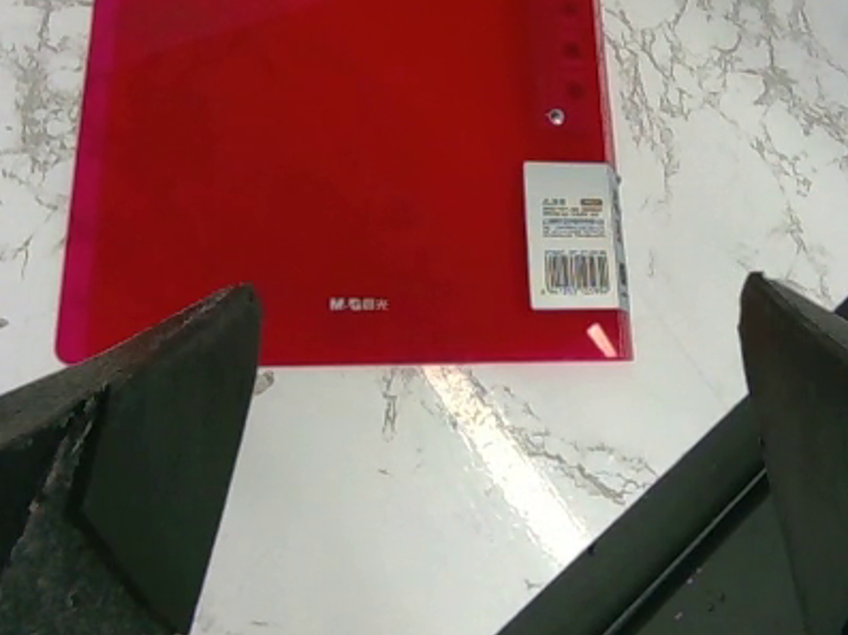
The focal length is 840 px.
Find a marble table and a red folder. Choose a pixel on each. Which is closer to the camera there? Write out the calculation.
Marble table: at (772, 110), depth ~ 46.7 cm
Red folder: at (323, 43), depth ~ 39.0 cm
Compare the depths: 39.0 < 46.7
Closer: red folder
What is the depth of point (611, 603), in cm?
36.0
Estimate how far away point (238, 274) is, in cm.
34.9
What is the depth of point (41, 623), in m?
0.081
